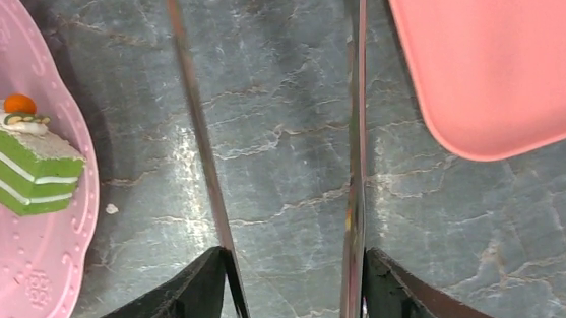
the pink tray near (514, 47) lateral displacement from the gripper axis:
Right: 11.2cm
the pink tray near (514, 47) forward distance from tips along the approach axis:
10.7cm
